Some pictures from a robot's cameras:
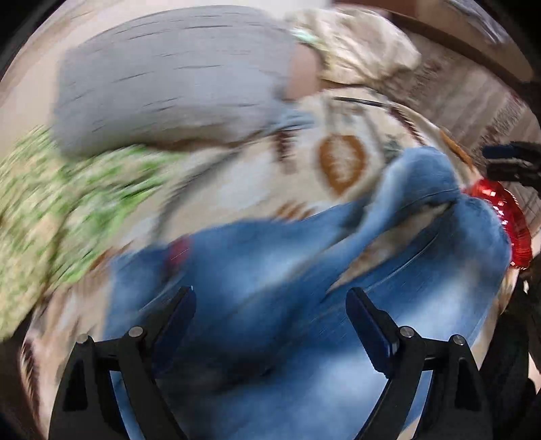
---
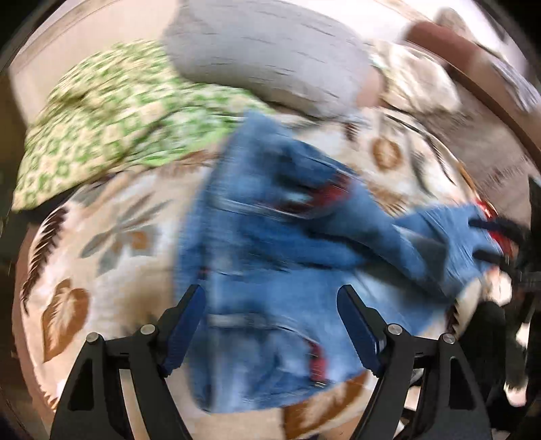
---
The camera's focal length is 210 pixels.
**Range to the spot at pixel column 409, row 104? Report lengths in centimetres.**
55.3

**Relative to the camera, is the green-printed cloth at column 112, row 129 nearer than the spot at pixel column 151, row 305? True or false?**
False

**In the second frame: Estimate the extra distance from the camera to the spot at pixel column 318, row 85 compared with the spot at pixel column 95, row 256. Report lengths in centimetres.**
15.2

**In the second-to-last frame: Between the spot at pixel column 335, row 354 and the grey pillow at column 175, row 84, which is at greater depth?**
grey pillow at column 175, row 84

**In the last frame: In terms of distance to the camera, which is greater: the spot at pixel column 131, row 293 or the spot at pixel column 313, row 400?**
spot at pixel column 131, row 293

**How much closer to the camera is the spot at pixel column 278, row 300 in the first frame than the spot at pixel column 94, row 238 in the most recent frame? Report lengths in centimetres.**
6.9

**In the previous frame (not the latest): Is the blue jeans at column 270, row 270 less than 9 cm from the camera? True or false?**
False

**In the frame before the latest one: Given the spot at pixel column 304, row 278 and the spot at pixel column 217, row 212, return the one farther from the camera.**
spot at pixel column 217, row 212

